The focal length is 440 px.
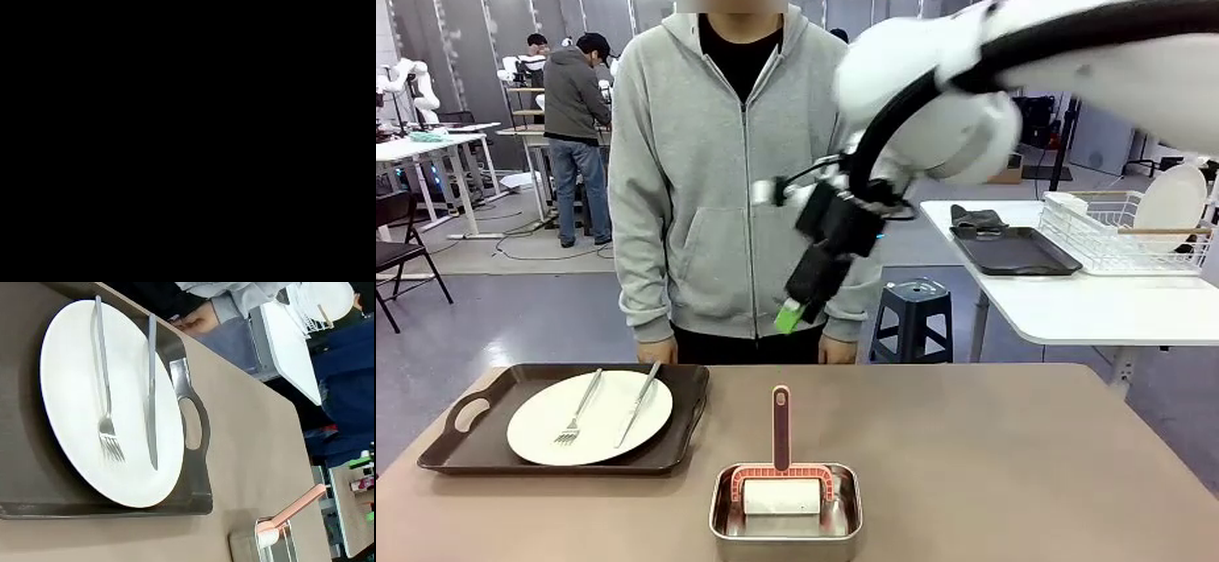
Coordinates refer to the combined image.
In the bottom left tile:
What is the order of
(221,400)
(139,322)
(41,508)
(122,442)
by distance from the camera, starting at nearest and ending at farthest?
1. (41,508)
2. (122,442)
3. (139,322)
4. (221,400)

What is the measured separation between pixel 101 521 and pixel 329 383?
166.6cm

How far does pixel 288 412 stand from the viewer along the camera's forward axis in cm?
121.9

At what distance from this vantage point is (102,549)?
44.7cm

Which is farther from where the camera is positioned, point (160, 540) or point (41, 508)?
point (160, 540)

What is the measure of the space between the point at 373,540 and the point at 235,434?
7.009ft

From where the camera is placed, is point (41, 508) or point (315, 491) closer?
point (41, 508)

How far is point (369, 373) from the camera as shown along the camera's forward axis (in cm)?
182.3

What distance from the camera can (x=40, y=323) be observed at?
0.457m

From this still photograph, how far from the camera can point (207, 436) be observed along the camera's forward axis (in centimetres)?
68.9

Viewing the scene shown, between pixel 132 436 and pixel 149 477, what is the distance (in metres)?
0.054

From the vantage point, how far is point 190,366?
29.88 inches

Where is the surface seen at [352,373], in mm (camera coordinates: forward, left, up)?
(1866, -740, 226)

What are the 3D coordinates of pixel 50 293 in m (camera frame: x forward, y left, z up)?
(0.481, 0.161, 0.149)

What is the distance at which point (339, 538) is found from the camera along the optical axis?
2.019 m

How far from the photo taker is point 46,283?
0.476m

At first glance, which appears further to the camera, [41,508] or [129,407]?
[129,407]

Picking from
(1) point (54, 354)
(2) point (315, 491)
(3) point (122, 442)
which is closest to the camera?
(1) point (54, 354)

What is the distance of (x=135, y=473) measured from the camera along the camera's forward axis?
0.508 metres

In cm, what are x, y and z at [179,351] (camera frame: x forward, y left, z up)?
(68.7, 1.3, 11.2)

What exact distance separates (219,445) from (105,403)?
0.312 metres

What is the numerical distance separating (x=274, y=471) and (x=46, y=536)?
0.681 metres

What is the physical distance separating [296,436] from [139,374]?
769mm
